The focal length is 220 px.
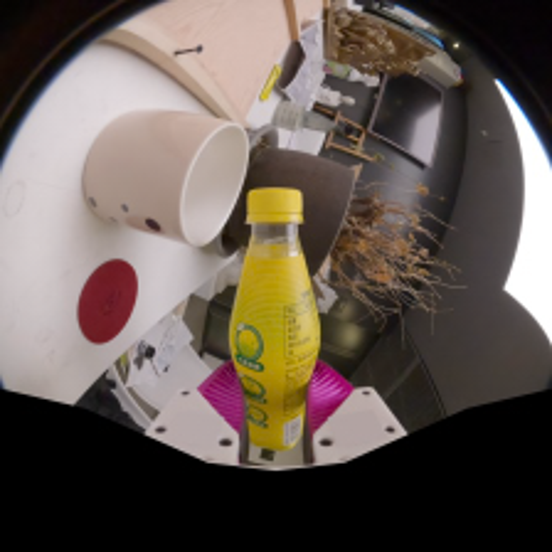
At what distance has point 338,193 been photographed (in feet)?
0.953

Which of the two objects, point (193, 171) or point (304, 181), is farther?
point (304, 181)

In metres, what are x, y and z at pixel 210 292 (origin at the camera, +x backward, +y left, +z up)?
(-2.091, 0.658, -0.167)

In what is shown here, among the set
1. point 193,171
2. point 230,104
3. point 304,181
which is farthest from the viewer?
point 304,181

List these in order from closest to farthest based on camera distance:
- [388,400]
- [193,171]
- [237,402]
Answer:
[237,402]
[193,171]
[388,400]

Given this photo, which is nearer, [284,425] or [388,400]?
[284,425]

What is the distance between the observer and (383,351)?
2845 mm

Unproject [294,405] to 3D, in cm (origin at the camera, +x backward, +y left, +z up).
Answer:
(-11.4, -1.1, -7.9)

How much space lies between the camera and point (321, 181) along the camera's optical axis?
29.3 cm

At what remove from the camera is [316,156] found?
325 millimetres

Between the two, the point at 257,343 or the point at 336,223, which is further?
the point at 336,223

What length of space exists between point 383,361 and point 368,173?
100.40 inches

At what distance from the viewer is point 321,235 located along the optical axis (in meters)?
0.305

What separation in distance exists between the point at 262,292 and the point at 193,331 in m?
3.274

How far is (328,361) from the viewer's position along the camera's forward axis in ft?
11.036

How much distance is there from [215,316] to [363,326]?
91.99 inches

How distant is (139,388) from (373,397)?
40.18 inches

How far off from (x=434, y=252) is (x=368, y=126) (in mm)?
1808

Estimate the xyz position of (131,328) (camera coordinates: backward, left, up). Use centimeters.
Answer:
(-21.8, 18.0, -6.7)

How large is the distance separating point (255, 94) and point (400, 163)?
2502 millimetres

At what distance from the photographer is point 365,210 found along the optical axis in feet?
1.219

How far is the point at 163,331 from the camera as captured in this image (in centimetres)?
88.5

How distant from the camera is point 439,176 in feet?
6.239
